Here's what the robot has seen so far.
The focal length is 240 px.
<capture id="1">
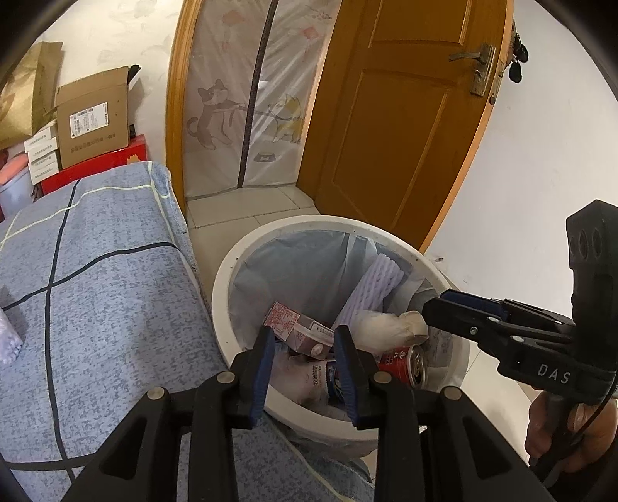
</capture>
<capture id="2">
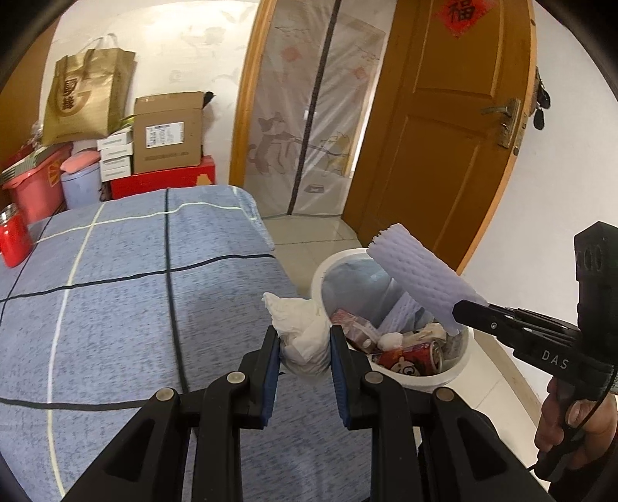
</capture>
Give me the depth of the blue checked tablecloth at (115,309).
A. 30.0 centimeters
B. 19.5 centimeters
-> B
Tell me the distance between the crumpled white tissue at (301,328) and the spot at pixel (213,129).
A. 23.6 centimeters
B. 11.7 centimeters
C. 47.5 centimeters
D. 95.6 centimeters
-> D
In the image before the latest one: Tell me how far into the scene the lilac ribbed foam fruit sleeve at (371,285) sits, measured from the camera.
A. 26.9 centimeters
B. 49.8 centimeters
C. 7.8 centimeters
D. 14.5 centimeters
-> A
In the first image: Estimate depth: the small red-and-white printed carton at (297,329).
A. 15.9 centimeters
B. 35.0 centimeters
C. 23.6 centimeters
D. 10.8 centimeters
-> C
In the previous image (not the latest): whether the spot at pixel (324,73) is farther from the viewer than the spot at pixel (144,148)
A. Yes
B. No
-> A
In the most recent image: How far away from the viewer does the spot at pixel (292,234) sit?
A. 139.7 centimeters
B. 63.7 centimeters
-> A
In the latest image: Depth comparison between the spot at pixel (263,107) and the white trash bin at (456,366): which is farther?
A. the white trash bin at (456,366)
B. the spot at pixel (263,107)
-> B
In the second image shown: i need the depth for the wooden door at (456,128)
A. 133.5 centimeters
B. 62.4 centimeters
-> B
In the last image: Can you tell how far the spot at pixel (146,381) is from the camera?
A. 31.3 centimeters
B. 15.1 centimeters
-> B
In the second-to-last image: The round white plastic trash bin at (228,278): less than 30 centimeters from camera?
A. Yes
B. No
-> A
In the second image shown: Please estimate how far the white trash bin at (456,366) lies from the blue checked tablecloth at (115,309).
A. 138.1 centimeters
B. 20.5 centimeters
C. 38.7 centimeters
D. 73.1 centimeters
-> C
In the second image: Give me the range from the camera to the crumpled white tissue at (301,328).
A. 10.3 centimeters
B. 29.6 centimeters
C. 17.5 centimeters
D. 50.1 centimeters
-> A
